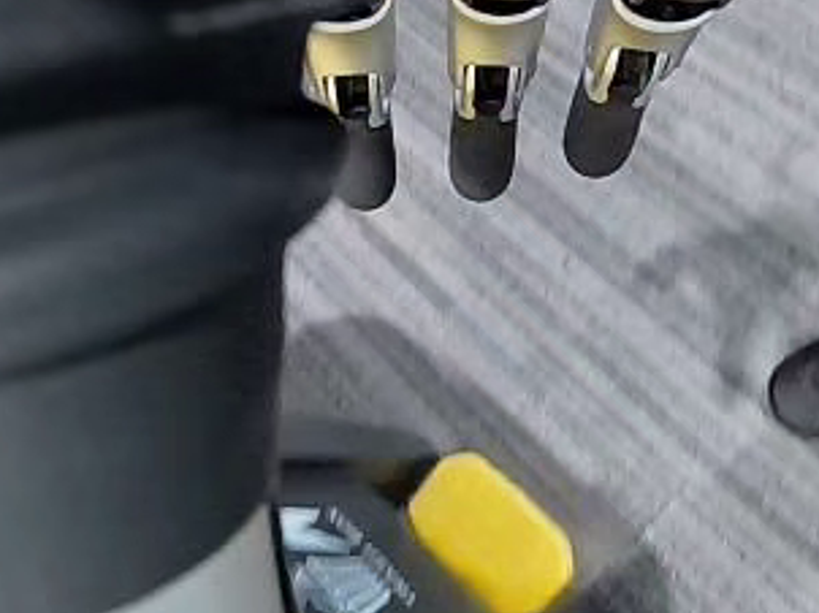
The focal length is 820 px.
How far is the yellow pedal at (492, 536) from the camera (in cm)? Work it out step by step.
Physical size ≈ 11.6 cm
Edges: (431, 475), (555, 600)
Size in pixels = √((555 - 431)² + (600 - 475)²) = 176 px
Distance from the camera = focal length × physical size / size in pixels = 820 × 11.6 / 176 = 54.0 cm
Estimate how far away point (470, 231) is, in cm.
66.7
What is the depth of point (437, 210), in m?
0.683
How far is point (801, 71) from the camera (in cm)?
57.8
